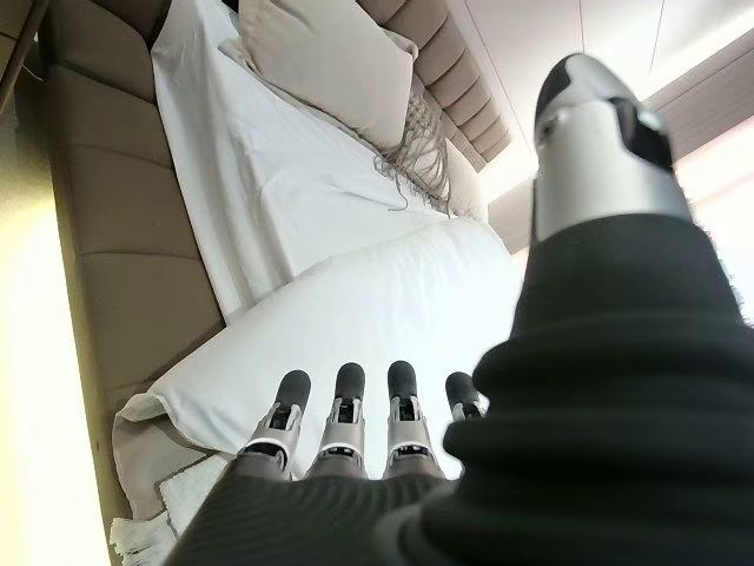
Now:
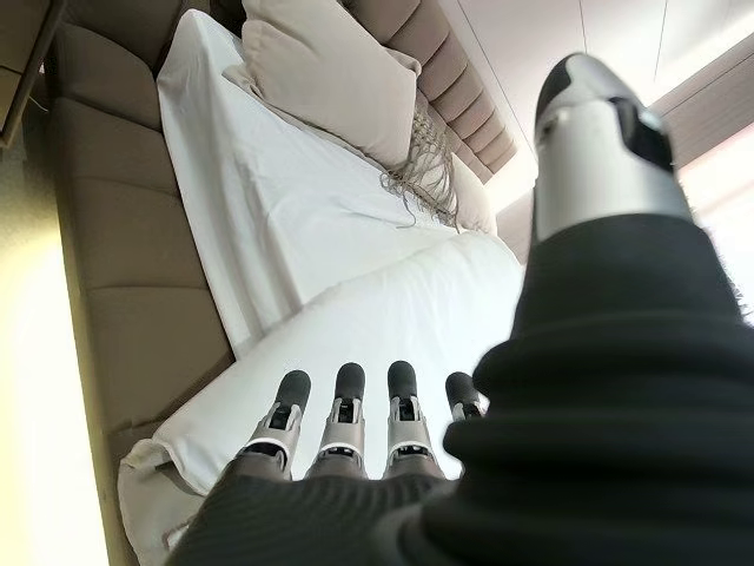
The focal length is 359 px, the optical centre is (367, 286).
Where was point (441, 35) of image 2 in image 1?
[439, 18]
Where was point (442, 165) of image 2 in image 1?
[435, 151]
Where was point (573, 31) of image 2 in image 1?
[570, 25]
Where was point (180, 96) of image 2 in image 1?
[175, 68]
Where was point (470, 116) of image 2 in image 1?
[466, 102]
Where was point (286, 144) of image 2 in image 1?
[281, 121]
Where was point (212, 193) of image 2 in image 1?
[206, 167]
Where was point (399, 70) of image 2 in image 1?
[396, 52]
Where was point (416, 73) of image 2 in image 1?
[413, 56]
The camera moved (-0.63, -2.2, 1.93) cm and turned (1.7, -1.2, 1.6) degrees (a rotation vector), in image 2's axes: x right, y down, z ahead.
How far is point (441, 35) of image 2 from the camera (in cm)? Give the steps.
In image 1: (439, 18)
Lens distortion: small
Without the rotation = (439, 18) rotated by (-1.7, 1.2, -1.6) degrees = (438, 31)
Parallax in y = 31 - 35 = -4 px, too small to triangulate
Estimated depth ≈ 116.2 cm
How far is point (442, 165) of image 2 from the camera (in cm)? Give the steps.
In image 1: (435, 151)
Lens distortion: small
Without the rotation = (435, 151) rotated by (-1.7, 1.2, -1.6) degrees = (438, 161)
Parallax in x = 438 - 442 = -4 px, too small to triangulate
Estimated depth ≈ 124.1 cm
